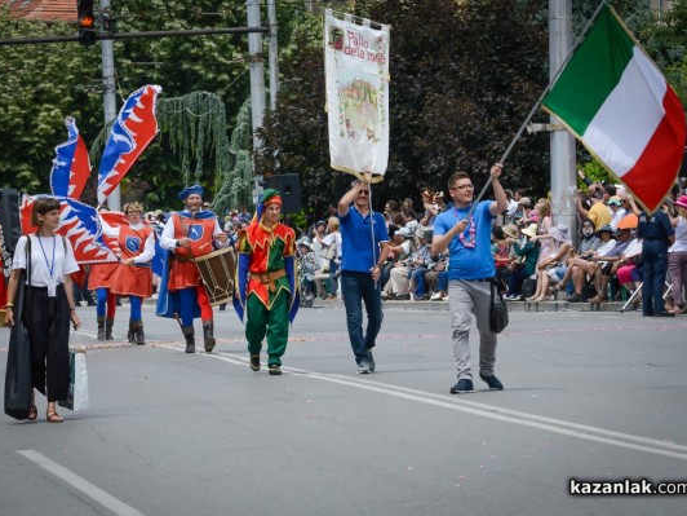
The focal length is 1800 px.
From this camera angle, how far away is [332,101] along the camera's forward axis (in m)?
19.1

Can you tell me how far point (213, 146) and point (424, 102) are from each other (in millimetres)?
15944

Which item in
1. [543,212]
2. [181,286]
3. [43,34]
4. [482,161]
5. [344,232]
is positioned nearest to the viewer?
[344,232]

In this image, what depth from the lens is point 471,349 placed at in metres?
20.0

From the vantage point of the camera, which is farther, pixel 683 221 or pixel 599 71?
pixel 683 221

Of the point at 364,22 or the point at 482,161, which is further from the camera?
the point at 482,161

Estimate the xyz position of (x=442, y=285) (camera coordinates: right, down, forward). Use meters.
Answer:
(1.80, 0.49, 32.83)

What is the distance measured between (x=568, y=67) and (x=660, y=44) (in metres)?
45.8

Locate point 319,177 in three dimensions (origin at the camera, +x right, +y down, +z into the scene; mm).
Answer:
(-549, -1841, 41341)

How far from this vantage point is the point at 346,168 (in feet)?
60.4

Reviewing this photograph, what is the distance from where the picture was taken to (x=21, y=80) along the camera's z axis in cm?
6560

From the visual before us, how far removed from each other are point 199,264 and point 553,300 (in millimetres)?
10027

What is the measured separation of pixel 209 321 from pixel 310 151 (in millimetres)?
21081

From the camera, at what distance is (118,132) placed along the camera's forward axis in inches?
975

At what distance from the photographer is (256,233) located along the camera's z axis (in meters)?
17.6

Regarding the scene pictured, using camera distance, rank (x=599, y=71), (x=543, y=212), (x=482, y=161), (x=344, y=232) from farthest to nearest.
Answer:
(x=482, y=161), (x=543, y=212), (x=344, y=232), (x=599, y=71)

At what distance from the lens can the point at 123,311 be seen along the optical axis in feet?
121

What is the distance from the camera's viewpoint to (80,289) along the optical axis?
41.3 meters

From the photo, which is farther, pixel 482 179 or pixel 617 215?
pixel 482 179

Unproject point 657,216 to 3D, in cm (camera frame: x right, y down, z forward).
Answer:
(451, -59, 2580)

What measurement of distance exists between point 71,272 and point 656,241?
1362cm

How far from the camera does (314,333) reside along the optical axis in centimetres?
2465

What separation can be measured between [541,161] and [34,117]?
30.6m
